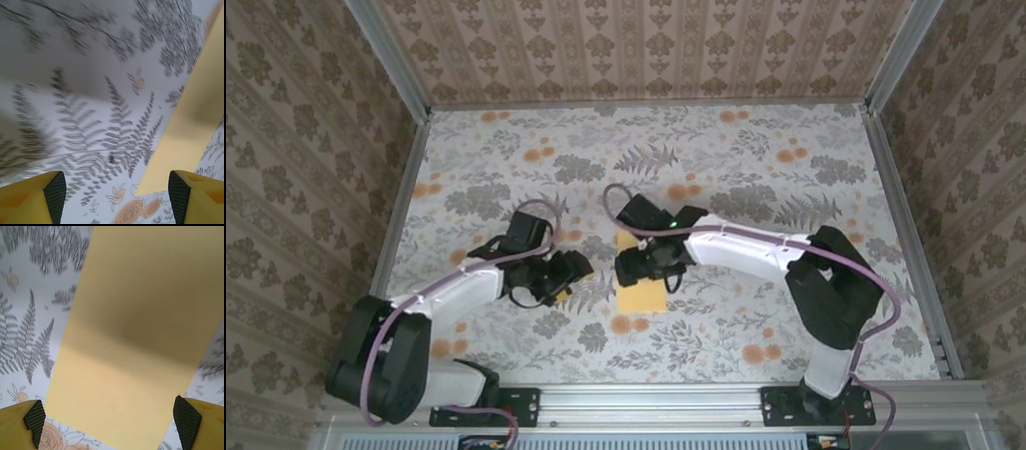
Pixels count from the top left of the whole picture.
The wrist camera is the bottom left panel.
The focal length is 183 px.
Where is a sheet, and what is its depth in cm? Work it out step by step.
Location: (144, 319)
Opposite edges: (78, 285), (206, 347)
Span in the image = √((206 - 78)² + (347 - 285)²) = 142 px
True span ≈ 10.0 cm
Depth = focal length · true span / span in the image = 183 · 10.0 / 142 = 12.9 cm
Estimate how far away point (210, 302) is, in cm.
11.8
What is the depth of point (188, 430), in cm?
7.9
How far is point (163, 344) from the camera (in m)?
0.129
